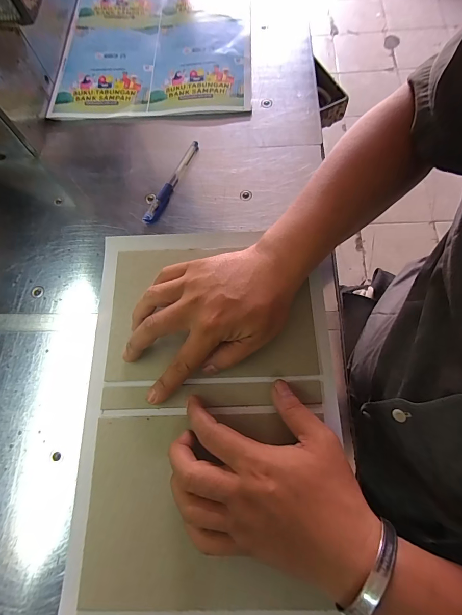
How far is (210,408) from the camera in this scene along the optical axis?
12.37 inches

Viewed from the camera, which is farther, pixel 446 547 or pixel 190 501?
pixel 446 547

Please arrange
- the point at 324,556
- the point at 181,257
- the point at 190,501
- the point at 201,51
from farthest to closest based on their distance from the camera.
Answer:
the point at 201,51 → the point at 181,257 → the point at 190,501 → the point at 324,556

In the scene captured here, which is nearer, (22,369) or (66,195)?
(22,369)

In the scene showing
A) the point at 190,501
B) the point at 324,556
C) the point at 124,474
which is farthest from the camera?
the point at 124,474

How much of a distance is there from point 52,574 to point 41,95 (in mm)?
611

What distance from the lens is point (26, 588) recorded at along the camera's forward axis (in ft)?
1.058

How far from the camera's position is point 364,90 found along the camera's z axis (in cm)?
136.5

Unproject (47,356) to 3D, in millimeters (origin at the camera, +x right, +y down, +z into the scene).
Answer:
(-219, 56, 393)

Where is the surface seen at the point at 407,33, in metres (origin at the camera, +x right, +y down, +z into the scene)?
(0.825, -1.288, 1.449)

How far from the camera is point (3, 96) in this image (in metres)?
0.456

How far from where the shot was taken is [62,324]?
1.326 feet

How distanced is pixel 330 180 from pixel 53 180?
1.306 ft

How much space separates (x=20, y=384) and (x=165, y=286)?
22.4cm

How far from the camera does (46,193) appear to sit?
46.2 centimetres

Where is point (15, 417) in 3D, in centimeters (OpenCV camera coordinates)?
(-24.0, 12.0, 37.1)

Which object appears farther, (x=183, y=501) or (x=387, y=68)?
(x=387, y=68)

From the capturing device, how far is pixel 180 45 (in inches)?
20.70

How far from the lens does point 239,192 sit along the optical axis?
444 mm

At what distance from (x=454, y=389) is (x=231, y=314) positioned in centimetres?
18.3

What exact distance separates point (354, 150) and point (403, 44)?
5.646 feet

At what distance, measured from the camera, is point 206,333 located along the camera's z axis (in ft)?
0.936

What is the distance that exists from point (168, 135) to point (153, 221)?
0.500 feet
